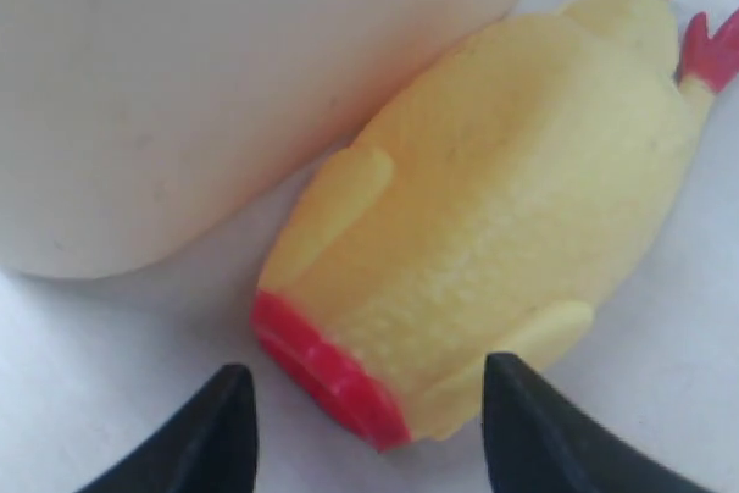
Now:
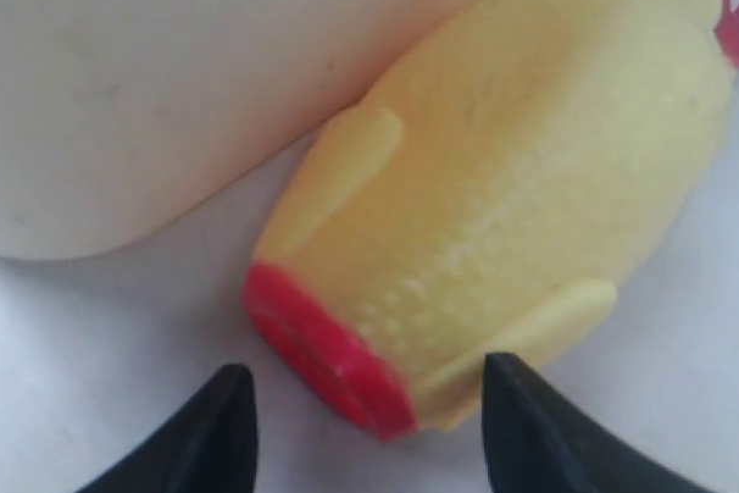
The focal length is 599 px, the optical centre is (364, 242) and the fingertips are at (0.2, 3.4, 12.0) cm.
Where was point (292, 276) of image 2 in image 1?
[292, 304]
